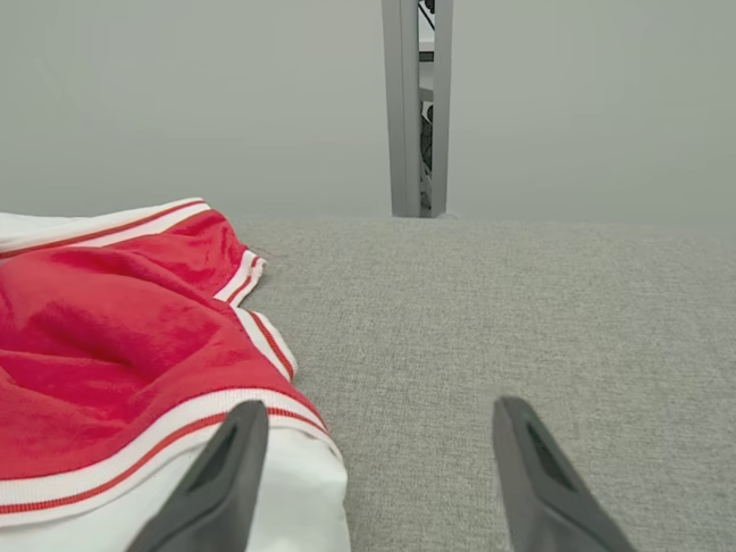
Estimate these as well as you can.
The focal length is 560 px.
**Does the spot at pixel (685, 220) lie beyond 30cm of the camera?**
Yes

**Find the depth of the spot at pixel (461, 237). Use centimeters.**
In camera coordinates, the spot at pixel (461, 237) has a depth of 36.2cm.

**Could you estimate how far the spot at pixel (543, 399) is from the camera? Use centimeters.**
From the viewpoint of this photo, the spot at pixel (543, 399) is 21.8cm away.

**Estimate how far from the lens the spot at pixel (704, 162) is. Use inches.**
Measured from the camera, the spot at pixel (704, 162) is 23.7in away.

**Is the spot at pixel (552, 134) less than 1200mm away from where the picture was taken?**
Yes

